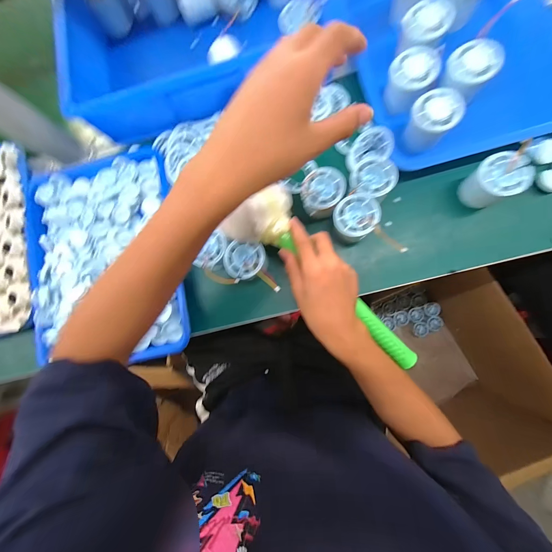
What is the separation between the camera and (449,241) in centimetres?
36.0

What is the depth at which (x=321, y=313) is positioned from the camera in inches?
12.01

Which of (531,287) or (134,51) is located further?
(531,287)

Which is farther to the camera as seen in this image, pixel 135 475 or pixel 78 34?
pixel 78 34

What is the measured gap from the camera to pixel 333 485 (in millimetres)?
257

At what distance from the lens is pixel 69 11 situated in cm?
39.0

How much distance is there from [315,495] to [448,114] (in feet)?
1.525

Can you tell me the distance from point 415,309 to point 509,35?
0.799m

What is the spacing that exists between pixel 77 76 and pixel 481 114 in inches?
25.27

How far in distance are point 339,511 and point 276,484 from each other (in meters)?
0.061

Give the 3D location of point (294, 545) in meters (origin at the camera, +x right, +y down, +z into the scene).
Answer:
(0.015, 0.213, 0.200)

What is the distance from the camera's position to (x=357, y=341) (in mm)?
309

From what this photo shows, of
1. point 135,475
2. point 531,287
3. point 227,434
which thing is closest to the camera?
point 135,475

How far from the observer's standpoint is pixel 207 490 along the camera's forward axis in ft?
0.719

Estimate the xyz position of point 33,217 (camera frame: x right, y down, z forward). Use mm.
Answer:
(-410, -99, 426)

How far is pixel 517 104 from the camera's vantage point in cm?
38.2

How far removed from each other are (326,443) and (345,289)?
19.5 cm

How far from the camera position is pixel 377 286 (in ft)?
1.213

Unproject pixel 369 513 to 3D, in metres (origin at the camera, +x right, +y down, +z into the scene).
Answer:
(0.086, 0.218, 0.232)

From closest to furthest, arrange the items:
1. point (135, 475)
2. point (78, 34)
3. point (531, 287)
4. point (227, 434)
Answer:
point (135, 475), point (227, 434), point (78, 34), point (531, 287)

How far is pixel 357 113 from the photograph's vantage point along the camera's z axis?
7.82 inches

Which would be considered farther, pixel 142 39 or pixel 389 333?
pixel 142 39

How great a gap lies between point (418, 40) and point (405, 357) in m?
0.429
